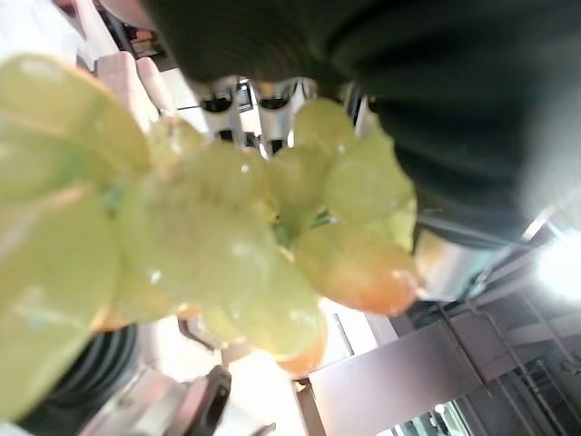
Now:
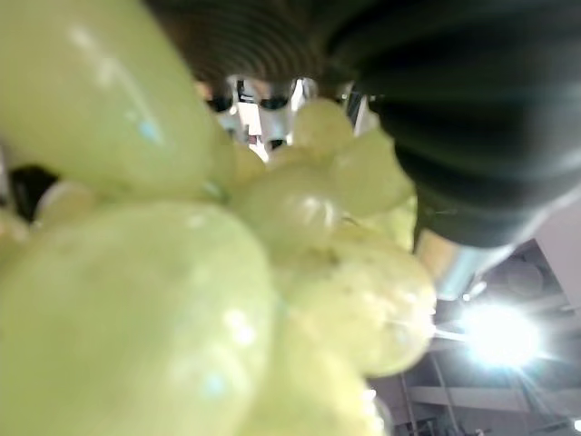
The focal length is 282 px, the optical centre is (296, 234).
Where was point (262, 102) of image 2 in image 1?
on the gripper
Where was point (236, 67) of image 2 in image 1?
on the gripper
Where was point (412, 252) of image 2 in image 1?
on the gripper
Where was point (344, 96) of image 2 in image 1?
on the gripper
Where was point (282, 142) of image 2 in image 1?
on the gripper
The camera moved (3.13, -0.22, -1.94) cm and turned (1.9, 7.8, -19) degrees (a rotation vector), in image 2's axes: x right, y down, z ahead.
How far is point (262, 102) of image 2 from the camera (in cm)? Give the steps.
In image 1: it moves with the camera, so can't triangulate
Estimated depth ~ 11.9 cm
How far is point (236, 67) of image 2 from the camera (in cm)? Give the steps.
In image 1: it moves with the camera, so can't triangulate
Estimated depth ~ 8.9 cm
